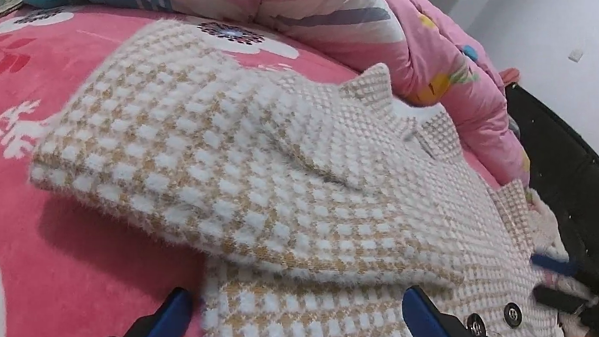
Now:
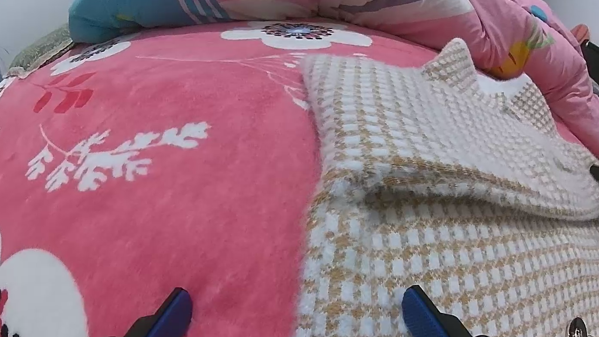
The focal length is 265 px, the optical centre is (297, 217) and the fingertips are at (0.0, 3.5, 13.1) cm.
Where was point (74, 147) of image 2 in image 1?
[4, 112]
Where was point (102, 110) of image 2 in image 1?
[35, 79]
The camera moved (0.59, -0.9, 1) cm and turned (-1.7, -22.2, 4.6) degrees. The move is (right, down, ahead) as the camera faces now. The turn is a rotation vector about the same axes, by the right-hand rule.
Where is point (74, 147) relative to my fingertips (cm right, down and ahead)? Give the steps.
In image 1: (4, 112)
Lens distortion: too large to triangulate
Depth: about 15.9 cm
Right of the camera: about -18.9 cm
Down from the camera: about -6.0 cm
From the fingertips = (right, down, depth) - fingertips = (-18.9, -6.0, 15.9) - (0.0, 3.5, 13.1) = (-18.9, -9.5, 2.8) cm
Is that point where the fingertips would close? no
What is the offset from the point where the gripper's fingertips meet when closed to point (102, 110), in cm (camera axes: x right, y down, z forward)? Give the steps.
In image 1: (35, 79)
Lens distortion: too large to triangulate
Depth: about 19.6 cm
Right of the camera: about -19.6 cm
Down from the camera: about -10.8 cm
From the fingertips = (right, down, depth) - fingertips = (-19.6, -10.8, 19.6) - (0.0, 3.5, 13.1) = (-19.6, -14.3, 6.5) cm
Is that point where the fingertips would close? no
